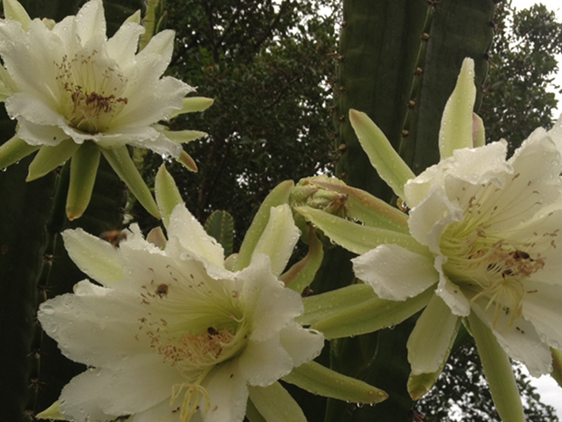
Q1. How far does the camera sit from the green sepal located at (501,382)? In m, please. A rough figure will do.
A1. 0.47

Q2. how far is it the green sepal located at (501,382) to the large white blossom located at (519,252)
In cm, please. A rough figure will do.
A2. 6

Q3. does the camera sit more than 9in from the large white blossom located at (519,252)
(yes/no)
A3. Yes

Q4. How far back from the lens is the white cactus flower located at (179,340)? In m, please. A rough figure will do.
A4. 0.47

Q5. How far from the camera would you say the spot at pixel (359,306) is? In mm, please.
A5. 445

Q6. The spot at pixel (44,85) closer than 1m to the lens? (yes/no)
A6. Yes

